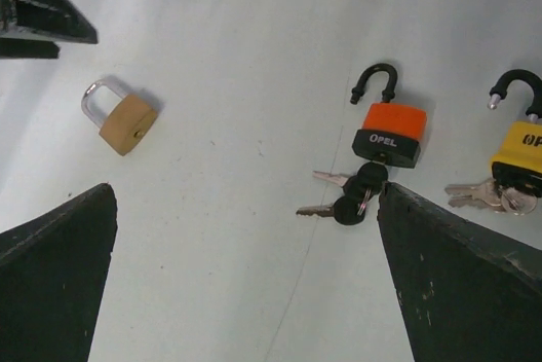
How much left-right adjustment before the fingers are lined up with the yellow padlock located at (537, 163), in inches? Right 6.8 in
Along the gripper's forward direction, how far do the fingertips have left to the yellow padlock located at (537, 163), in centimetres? 7.5 cm
